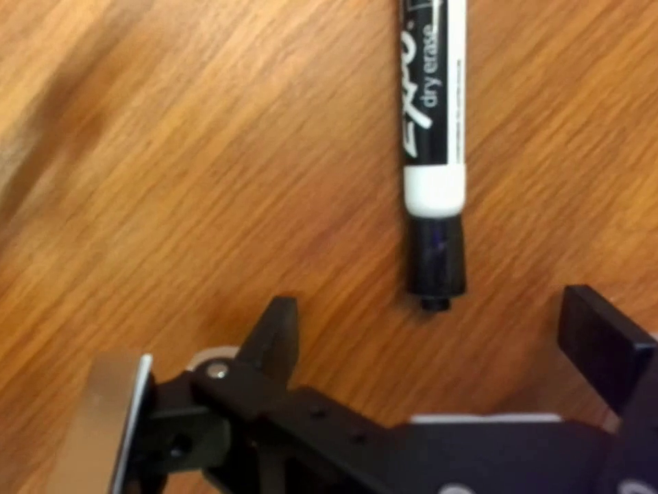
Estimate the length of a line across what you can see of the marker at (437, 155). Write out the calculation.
Real size ≈ 1.8 cm
Opposite edges: (401, 155), (465, 155)
Size in pixels = 465 − 401 = 64 px
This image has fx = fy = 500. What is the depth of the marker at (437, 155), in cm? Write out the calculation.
Distance from the camera = focal length × real size / size in pixels = 500 × 1.8 / 64 = 14.1 cm
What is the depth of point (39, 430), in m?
0.156
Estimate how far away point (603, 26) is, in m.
0.152
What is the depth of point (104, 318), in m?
0.152
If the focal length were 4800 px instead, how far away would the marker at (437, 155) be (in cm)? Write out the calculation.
Distance from the camera = focal length × real size / size in pixels = 4800 × 1.8 / 64 = 135.0 cm
